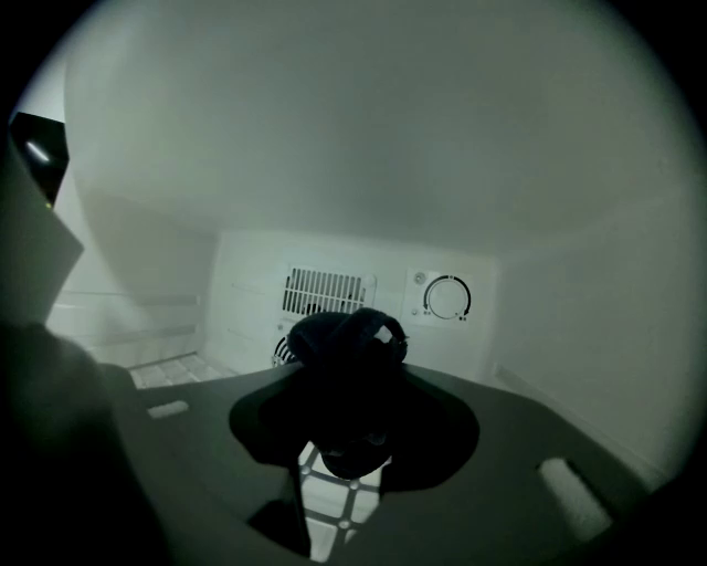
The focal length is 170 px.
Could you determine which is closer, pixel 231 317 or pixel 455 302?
pixel 455 302

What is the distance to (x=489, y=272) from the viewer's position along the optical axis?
133 mm

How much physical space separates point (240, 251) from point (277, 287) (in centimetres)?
7.8

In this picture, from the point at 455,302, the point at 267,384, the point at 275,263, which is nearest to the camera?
the point at 267,384

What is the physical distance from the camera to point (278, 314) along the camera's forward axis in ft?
0.560

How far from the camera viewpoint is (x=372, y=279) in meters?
0.157

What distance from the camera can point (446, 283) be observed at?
0.470ft

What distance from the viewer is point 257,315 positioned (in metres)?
0.175

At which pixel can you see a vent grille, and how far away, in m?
(328, 291), 0.164 m

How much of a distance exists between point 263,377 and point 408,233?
0.139m

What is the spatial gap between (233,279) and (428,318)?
0.231 m

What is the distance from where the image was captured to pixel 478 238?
0.110 meters

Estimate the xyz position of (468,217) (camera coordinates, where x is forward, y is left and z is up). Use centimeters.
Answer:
(8.9, -6.9, 3.8)

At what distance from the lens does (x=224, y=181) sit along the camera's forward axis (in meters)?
0.081

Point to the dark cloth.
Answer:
(345, 337)

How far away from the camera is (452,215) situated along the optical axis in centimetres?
9.2

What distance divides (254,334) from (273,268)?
0.271 feet

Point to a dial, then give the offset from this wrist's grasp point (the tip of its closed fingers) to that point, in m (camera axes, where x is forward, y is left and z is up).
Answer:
[449,297], offset (0.036, -0.091, 0.036)

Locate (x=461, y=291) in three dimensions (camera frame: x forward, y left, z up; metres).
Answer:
(0.140, -0.096, -0.011)

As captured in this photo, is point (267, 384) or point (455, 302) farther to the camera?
point (455, 302)
